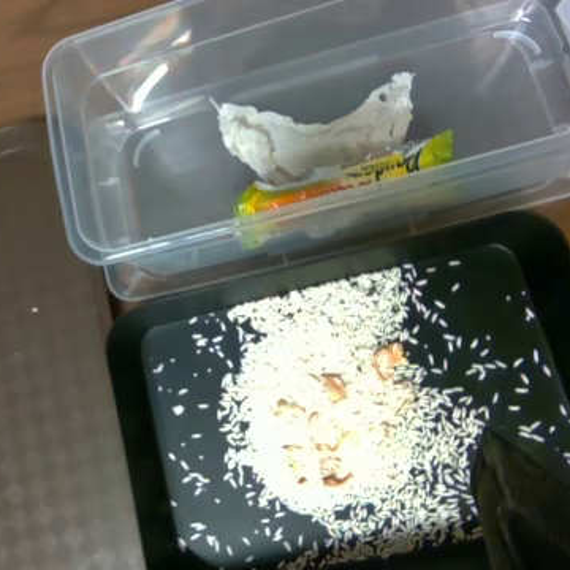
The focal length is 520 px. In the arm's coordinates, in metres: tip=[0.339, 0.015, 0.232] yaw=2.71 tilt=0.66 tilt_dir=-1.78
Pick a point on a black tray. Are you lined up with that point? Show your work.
Black tray: pixel (518, 236)
Where the gripper would land if lowered vertically: (277, 415)
Offset right in the image ≈ 0.149 m
Offset up in the image ≈ 0.107 m
Image right, in the arm's axes = (cos(yaw), sin(yaw)) = (cos(2.71), sin(2.71)) = (-0.908, 0.418)
Image up, in the arm's axes = (-sin(yaw), cos(yaw)) = (-0.418, -0.908)
Move = offset right * image right + offset up * image up = 0.149 * (-0.908, 0.418) + 0.107 * (-0.418, -0.908) = (-0.180, -0.035) m
New position = tip + move = (0.339, 0.015) + (-0.180, -0.035) = (0.159, -0.020) m
Distance to move = sqrt((-0.180)^2 + (-0.035)^2) = 0.183 m
Lined up (within 0.02 m)? 0.183 >= 0.02, so no
